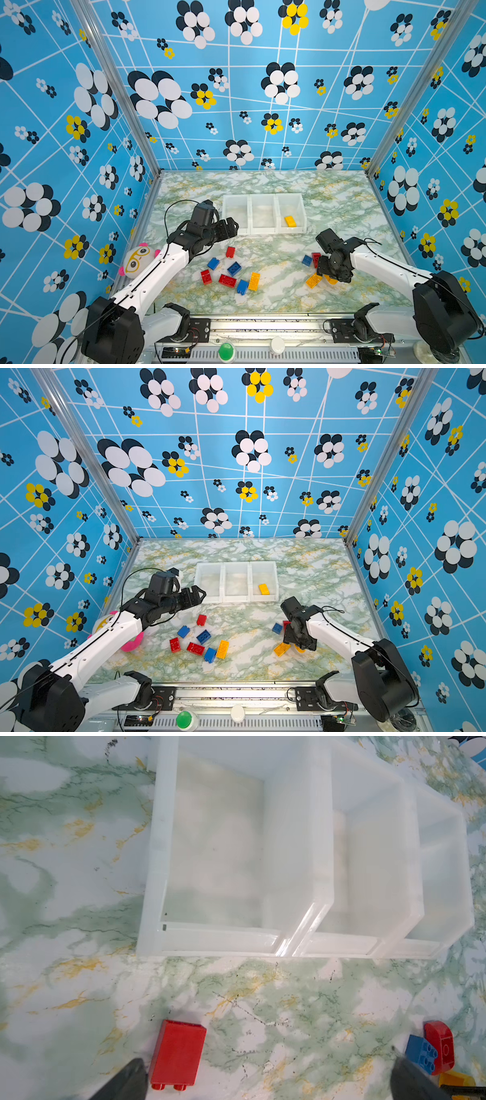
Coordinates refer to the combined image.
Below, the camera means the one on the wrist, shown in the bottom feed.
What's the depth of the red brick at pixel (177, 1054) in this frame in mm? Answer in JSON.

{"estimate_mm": 198}

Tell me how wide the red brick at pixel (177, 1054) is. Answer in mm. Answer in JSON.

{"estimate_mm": 35}

